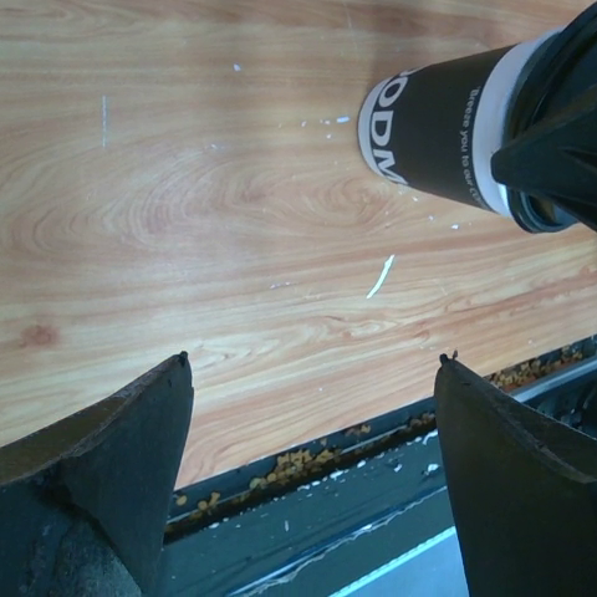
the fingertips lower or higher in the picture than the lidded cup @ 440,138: lower
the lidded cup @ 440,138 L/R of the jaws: right
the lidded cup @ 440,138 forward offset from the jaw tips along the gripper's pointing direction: 13.6 centimetres
